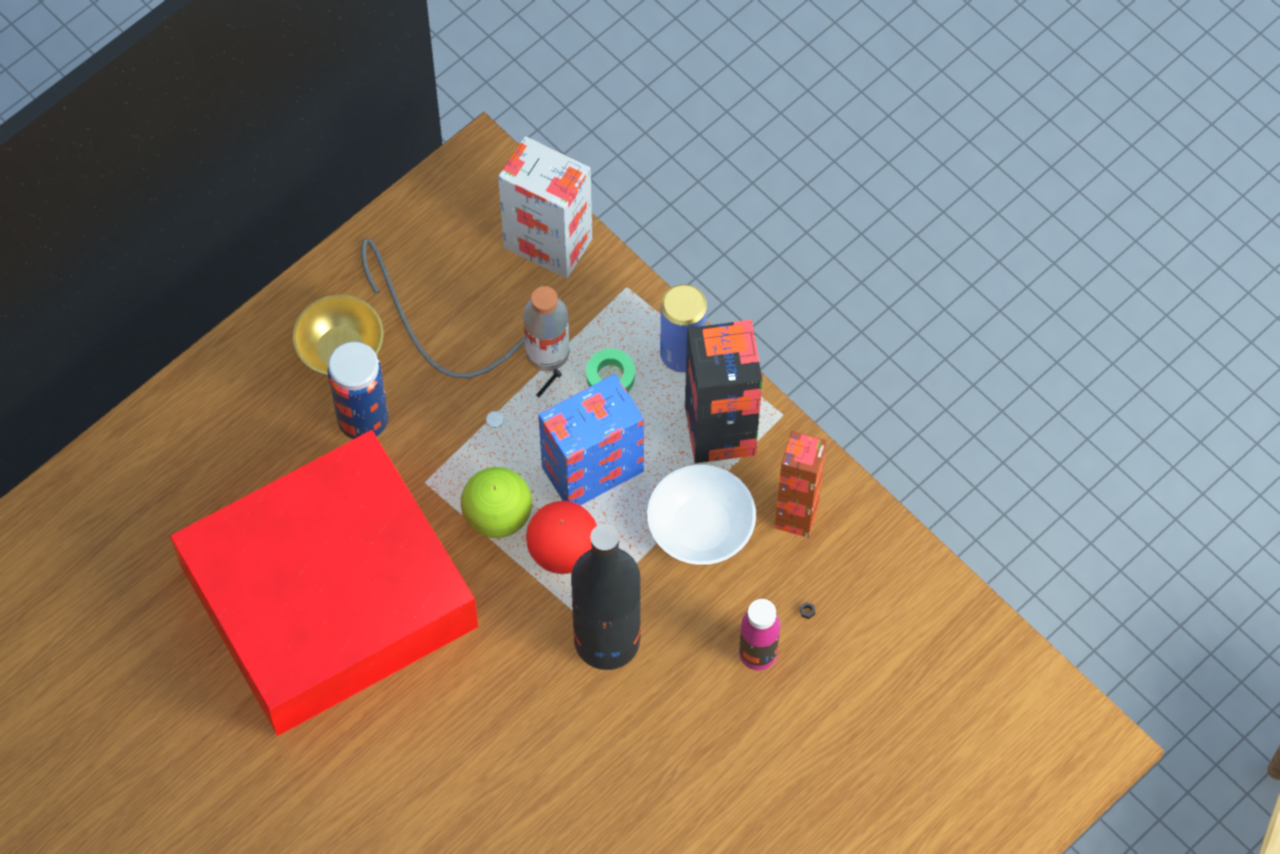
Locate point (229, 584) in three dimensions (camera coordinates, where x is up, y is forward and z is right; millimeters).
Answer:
(-177, 3571, -460)

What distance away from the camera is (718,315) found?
4622 mm

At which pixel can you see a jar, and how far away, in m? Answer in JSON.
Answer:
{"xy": [357, 390], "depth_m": 3.621}

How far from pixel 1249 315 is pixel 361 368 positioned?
1.571m

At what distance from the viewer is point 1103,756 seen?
3.581 m

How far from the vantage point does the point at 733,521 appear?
12.115ft

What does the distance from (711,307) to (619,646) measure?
115.1 cm

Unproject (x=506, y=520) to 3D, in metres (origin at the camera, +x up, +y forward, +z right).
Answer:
(-0.107, 3.635, -0.152)

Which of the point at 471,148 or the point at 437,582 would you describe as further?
the point at 471,148

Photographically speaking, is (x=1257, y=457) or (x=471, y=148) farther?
(x=1257, y=457)

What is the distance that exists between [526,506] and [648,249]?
108.7 cm

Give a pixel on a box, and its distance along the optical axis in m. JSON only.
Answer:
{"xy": [722, 391], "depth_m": 3.560}

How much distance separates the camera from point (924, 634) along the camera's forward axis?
364.3 cm

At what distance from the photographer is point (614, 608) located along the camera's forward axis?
3.455m

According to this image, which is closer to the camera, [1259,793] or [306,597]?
[306,597]

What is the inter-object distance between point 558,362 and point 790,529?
34.3 centimetres

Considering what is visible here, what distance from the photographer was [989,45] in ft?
15.794

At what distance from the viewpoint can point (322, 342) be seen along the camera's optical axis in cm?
379.3

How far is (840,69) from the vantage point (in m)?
4.796
